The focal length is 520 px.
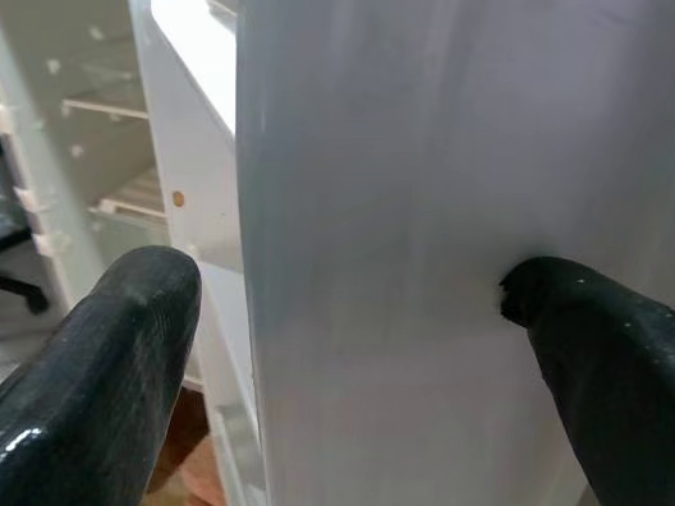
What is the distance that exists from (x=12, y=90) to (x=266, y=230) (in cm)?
74.9

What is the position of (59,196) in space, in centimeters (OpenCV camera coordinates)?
(-43.0, -8.8, 79.4)

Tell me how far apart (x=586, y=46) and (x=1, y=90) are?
2.566 feet

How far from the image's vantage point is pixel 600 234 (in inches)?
3.95

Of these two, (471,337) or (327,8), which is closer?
(327,8)

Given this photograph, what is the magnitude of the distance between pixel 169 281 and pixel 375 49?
0.049 m

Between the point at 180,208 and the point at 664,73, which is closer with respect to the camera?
the point at 664,73

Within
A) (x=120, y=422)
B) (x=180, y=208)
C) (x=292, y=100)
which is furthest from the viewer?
(x=180, y=208)

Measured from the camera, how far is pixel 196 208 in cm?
46.1

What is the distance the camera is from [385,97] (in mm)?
85

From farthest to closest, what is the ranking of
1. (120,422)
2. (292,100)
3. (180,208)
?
(180,208) → (292,100) → (120,422)

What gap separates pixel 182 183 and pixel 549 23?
402 mm

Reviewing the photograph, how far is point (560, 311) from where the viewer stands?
8.8cm

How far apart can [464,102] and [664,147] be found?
0.129 ft

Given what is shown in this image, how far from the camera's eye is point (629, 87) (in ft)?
0.289

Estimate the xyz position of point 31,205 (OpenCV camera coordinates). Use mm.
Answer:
(-454, -71, 759)

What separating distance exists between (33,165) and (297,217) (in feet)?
2.570

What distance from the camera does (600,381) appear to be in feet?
0.251

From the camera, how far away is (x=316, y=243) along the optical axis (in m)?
0.101

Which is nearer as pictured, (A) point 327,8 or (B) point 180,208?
(A) point 327,8

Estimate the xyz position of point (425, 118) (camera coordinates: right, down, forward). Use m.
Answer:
(0.014, -0.022, 0.087)

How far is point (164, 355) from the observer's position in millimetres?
77

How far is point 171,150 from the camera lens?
1.410 feet
